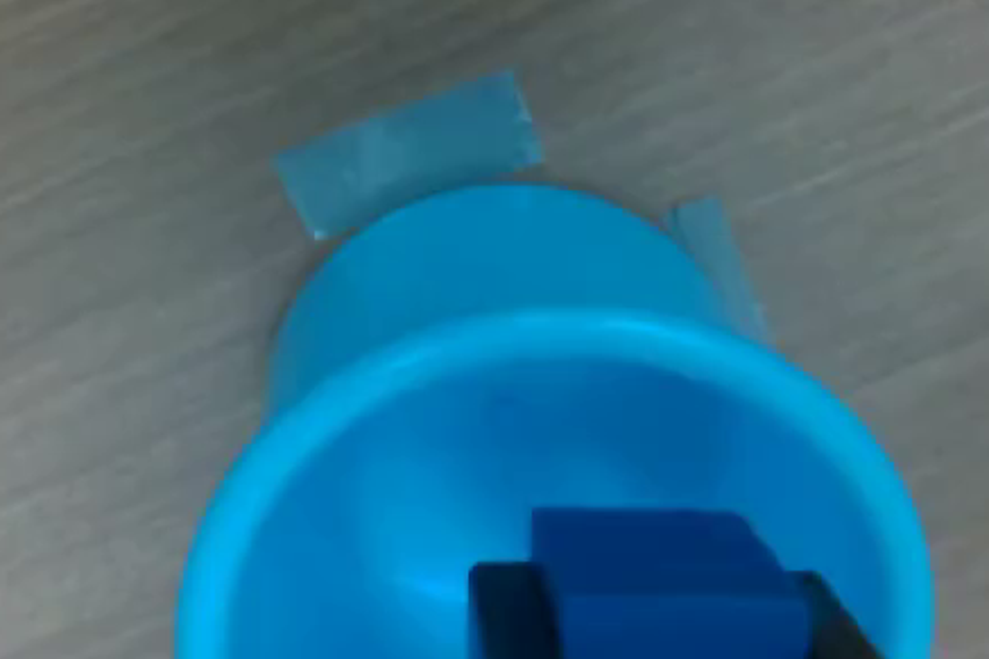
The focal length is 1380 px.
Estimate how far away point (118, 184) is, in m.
0.240
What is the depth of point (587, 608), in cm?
13.5
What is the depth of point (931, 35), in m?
0.232
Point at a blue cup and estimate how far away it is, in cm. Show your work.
Pixel: (508, 352)
Opposite edges: (242, 459), (865, 429)
Span in the image = √((865 − 242)² + (459 − 429)²) = 624 px
Actual span ≈ 7.7 cm
Depth = focal length × actual span ÷ span in the image = 1380 × 7.7 ÷ 624 = 17.0 cm
